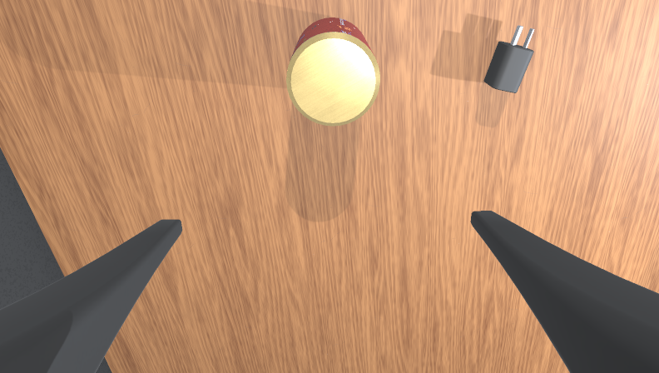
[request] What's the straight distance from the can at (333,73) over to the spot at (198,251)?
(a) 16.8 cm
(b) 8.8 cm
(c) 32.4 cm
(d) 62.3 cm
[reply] c
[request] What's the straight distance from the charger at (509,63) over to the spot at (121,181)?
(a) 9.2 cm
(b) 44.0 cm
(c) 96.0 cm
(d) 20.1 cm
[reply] b
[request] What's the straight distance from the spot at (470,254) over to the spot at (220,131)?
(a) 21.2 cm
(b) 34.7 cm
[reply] b
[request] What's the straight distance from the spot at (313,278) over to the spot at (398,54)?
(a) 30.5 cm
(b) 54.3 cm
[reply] a
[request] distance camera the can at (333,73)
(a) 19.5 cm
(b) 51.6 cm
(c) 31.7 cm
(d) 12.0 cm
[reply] c
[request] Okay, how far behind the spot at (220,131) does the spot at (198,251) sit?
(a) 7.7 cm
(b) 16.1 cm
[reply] a
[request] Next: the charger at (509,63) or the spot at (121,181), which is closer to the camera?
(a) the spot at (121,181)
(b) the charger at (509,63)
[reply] b
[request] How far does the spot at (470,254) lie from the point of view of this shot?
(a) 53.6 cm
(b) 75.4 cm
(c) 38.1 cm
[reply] a
